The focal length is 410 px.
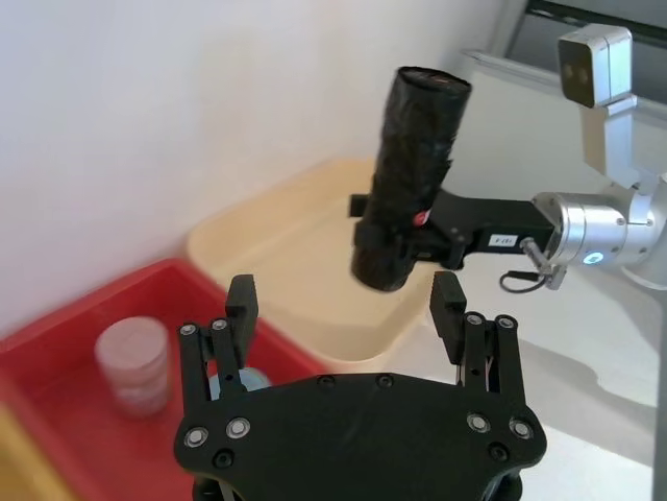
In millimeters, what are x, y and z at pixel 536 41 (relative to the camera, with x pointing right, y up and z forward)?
(568, 587, 1132)

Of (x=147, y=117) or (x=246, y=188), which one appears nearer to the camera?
(x=147, y=117)

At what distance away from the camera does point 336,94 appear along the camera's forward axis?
1.913 ft

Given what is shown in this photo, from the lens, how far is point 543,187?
998 millimetres

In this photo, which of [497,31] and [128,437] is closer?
[128,437]

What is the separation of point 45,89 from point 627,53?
0.36 metres

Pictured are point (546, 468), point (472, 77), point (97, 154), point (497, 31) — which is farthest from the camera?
point (497, 31)

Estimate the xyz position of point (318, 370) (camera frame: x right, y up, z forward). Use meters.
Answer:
(-0.012, -0.103, 0.357)

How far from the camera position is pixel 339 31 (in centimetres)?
51.7

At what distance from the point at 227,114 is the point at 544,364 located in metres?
0.51

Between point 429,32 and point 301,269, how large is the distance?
0.51 meters

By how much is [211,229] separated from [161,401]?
0.658ft

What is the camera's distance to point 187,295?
43.4 centimetres

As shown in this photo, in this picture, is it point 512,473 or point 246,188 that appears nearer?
point 512,473

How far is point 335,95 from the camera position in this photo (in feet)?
1.91

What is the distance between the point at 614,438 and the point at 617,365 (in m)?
0.13

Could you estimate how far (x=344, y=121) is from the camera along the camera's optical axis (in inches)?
25.30

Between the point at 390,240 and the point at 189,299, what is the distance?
25.5cm

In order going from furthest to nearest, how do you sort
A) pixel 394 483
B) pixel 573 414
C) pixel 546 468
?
pixel 573 414 > pixel 546 468 > pixel 394 483

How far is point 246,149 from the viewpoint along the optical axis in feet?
1.57

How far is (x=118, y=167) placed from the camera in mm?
345

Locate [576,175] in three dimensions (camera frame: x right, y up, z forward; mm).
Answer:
(568, 177, 947)

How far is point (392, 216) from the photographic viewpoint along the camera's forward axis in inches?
10.64
